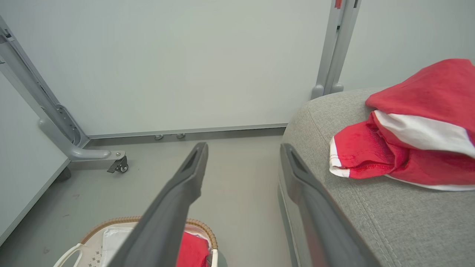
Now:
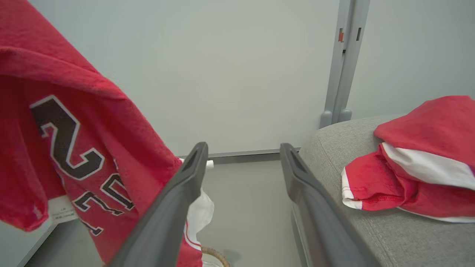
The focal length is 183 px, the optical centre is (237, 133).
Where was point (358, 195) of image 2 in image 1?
[346, 163]
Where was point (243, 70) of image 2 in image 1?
[232, 37]
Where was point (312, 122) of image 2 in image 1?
[302, 96]
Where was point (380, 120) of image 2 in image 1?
[372, 91]
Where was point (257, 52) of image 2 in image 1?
[248, 17]
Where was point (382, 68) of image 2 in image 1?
[378, 40]
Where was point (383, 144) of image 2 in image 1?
[375, 111]
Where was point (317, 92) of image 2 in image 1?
[310, 64]
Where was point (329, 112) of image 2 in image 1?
[321, 87]
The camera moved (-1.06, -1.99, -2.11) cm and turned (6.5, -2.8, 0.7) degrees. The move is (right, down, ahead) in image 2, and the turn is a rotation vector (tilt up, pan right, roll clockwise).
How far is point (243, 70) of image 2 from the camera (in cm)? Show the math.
In image 1: (232, 37)
Lens distortion: small
Without the rotation = (232, 37) rotated by (-6.5, 2.8, -0.7) degrees = (240, 62)
Parallax in y = 62 - 70 = -8 px, too small to triangulate
Estimated depth ≈ 58.1 cm
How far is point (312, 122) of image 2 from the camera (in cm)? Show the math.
In image 1: (302, 96)
Lens distortion: small
Without the rotation = (302, 96) rotated by (-6.5, 2.8, -0.7) degrees = (311, 116)
Parallax in y = 116 - 122 = -6 px, too small to triangulate
Estimated depth ≈ 67.4 cm
